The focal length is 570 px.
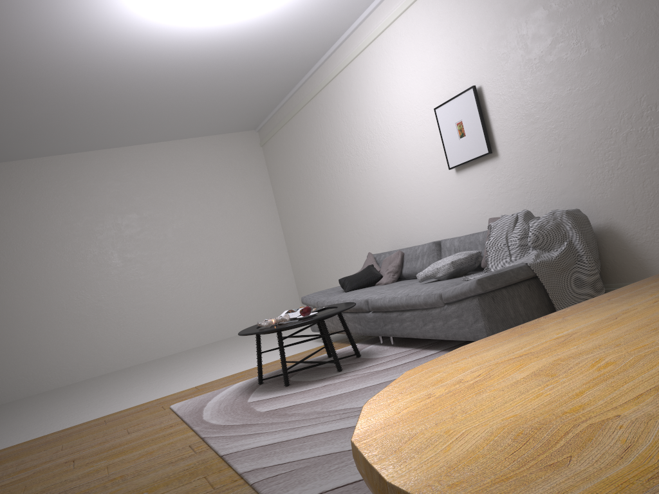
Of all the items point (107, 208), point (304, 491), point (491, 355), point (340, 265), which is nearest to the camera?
point (491, 355)

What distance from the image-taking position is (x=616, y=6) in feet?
11.5

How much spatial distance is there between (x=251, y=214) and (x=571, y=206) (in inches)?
242

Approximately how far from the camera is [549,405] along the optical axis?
10.8 inches

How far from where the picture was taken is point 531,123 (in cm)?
429

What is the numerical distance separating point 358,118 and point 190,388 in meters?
3.45

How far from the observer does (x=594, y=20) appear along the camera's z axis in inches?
144

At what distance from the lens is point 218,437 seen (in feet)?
10.4

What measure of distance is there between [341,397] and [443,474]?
3.27 meters

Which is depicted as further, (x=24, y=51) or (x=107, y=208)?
(x=107, y=208)

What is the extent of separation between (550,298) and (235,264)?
6.35 metres

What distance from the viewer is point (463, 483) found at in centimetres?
21

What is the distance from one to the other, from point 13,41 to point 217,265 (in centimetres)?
478

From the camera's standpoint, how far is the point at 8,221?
25.7ft

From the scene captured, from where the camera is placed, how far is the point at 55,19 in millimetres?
4543

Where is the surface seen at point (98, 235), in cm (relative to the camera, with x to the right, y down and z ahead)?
(-371, -18, 831)

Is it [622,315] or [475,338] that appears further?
[475,338]

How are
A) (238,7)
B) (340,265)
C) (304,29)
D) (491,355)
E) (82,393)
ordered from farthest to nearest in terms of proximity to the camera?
(340,265) > (82,393) > (304,29) > (238,7) > (491,355)

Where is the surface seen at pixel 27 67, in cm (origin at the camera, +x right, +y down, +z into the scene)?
(-299, -166, 526)

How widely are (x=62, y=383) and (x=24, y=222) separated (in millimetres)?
2285

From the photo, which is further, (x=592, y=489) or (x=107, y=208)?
(x=107, y=208)

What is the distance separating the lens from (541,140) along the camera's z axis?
4.24 meters

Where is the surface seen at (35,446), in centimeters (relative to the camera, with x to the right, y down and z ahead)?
(-236, 148, 425)
